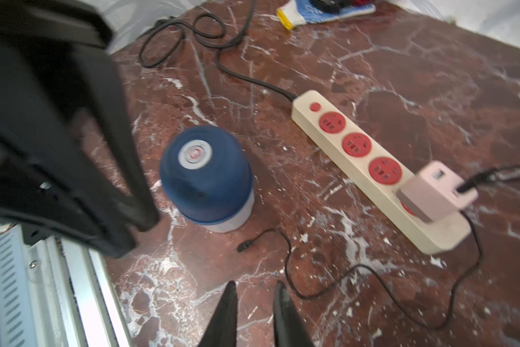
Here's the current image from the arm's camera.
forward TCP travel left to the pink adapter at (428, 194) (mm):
94
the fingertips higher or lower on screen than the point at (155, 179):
lower
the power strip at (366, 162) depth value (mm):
248
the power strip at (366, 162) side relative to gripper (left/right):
right
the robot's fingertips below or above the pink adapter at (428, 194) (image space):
below
